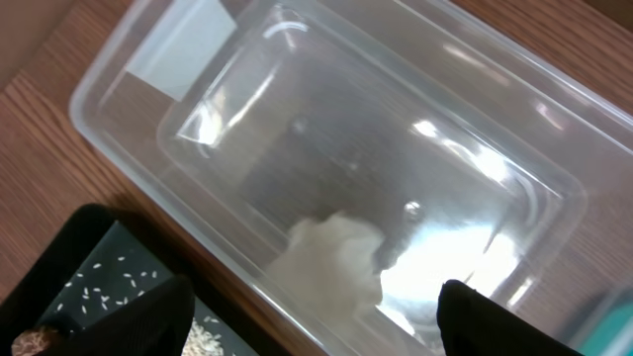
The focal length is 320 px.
Estimate, in the real 3D scene, the distance from the point at (x=615, y=63) to the point at (x=17, y=310). No need to be exact. Answer: 0.54 meters
how far is it the point at (x=442, y=311) to the point at (x=590, y=43)
No need to be exact. Answer: 0.29 meters
Let me know the depth of the point at (x=17, y=310). No need to be exact. Answer: 0.28 meters
Where along the depth axis is the point at (x=615, y=63), counting from the camera? No need to be exact. Answer: 0.25 meters
